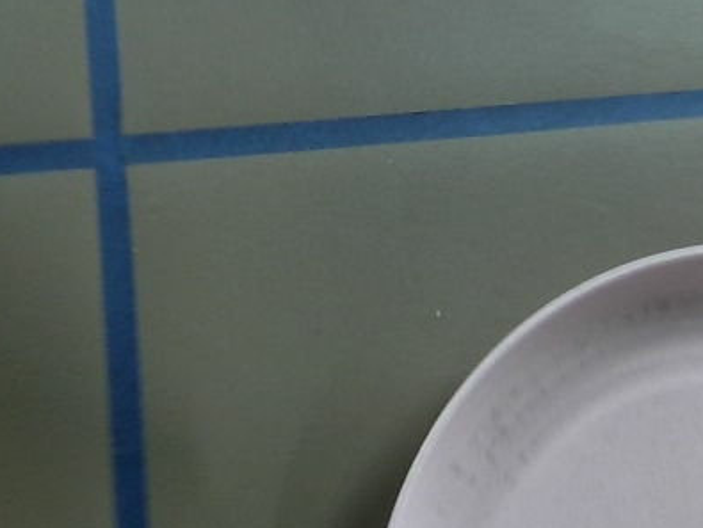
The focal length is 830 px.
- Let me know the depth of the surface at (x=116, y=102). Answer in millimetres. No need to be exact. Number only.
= 262
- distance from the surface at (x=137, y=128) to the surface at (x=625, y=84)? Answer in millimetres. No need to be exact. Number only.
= 159
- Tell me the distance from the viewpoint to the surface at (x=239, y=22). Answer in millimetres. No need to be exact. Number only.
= 269
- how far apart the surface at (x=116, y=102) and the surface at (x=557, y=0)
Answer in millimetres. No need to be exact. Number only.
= 148
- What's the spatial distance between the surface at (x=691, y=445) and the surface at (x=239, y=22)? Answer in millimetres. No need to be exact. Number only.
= 194
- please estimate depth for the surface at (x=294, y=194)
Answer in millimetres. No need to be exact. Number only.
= 262
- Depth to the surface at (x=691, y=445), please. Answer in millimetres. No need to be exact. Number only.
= 250
